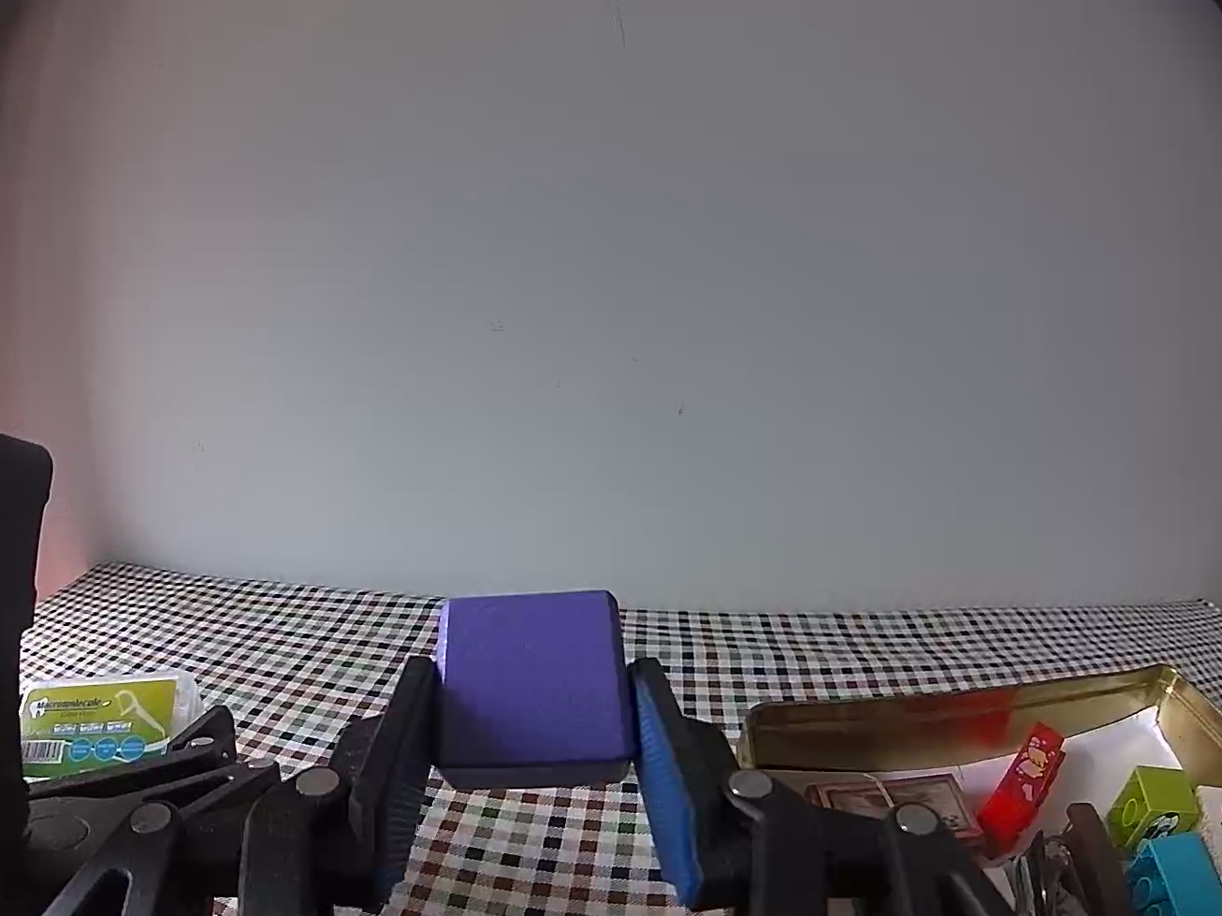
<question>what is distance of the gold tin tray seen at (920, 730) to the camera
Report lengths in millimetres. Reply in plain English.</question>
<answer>The distance between the lens and the gold tin tray seen at (920, 730) is 194 mm.</answer>
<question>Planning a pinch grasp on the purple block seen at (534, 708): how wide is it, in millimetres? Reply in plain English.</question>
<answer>To fit around the purple block seen at (534, 708), the fingers should spread 36 mm.</answer>
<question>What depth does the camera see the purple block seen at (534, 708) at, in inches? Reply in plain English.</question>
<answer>In camera coordinates, the purple block seen at (534, 708) has a depth of 4.1 in.</answer>
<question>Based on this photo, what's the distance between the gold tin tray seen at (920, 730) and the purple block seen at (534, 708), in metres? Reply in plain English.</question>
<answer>distance from the gold tin tray seen at (920, 730) to the purple block seen at (534, 708) is roughly 0.196 m</answer>
